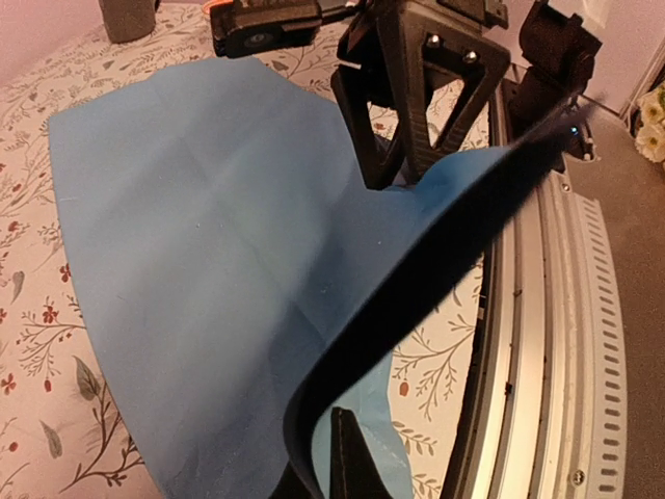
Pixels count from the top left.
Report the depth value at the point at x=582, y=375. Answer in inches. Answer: 7.7 inches
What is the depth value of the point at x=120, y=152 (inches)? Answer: 10.9 inches
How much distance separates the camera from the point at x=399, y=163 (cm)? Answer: 19.7 centimeters
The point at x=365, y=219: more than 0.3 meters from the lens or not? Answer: no
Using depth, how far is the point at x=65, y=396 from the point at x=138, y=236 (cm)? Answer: 12.1 centimeters
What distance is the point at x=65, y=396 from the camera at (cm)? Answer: 15.7 centimeters
